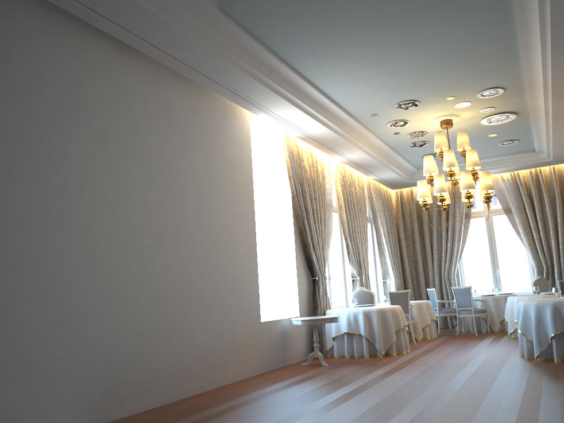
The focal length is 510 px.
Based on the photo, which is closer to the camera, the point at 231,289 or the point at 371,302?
the point at 231,289

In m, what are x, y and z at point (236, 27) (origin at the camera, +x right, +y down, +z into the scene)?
(-0.53, -2.16, 5.98)

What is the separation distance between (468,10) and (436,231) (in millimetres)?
9145

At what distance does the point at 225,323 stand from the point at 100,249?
94.7 inches

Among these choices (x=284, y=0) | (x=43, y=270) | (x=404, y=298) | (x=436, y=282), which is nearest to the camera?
(x=43, y=270)

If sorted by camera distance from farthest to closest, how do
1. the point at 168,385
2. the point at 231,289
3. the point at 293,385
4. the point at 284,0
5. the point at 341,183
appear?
the point at 341,183 > the point at 231,289 > the point at 293,385 > the point at 168,385 > the point at 284,0

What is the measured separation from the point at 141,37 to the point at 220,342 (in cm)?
399

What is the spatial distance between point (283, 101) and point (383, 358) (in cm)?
456

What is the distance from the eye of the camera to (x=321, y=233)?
33.1 feet

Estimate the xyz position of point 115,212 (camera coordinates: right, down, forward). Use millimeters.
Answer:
(-1814, 6, 5571)

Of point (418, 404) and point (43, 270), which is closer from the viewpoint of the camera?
point (43, 270)

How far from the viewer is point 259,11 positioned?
226 inches

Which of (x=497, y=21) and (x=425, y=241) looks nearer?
(x=497, y=21)

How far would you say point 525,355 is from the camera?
24.8 ft

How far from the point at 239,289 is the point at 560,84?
579 cm

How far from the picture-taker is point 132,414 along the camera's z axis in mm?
5403

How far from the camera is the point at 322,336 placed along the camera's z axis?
9.31m

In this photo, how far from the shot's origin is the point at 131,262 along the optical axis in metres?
5.68

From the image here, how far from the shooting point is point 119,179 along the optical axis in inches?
224

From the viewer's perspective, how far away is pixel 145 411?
18.2ft

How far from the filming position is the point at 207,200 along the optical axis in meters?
7.11

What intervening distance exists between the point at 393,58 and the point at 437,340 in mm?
6397

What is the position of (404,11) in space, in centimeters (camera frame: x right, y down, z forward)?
(143, -233, 593)
